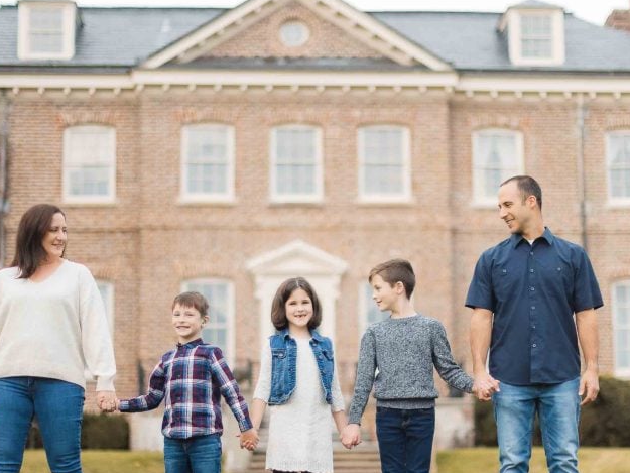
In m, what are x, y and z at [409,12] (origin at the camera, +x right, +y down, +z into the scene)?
(2.18, -5.16, 27.28)

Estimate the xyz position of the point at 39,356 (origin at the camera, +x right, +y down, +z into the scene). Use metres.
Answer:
(-1.59, 0.69, 6.73)

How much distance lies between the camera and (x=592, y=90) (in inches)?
946

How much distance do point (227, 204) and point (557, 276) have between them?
1610cm

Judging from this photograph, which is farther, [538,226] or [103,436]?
[103,436]

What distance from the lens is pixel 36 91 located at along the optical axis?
2349 centimetres

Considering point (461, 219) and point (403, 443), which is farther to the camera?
point (461, 219)

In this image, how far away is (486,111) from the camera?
24.1 m

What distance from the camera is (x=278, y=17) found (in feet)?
76.9

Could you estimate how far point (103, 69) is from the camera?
76.8 ft

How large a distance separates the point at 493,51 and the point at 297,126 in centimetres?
491

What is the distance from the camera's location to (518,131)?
24.1 meters

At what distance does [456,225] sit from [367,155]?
226 cm

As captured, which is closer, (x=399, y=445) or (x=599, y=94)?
(x=399, y=445)

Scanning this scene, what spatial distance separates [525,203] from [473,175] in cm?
1677

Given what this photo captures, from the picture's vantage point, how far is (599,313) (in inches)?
919

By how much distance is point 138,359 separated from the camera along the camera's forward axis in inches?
891

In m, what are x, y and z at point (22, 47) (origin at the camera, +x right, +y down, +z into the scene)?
(-6.03, -3.89, 24.21)

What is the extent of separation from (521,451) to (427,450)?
0.60 metres

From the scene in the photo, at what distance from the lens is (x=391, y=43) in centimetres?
2313

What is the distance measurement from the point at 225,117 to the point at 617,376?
932 centimetres
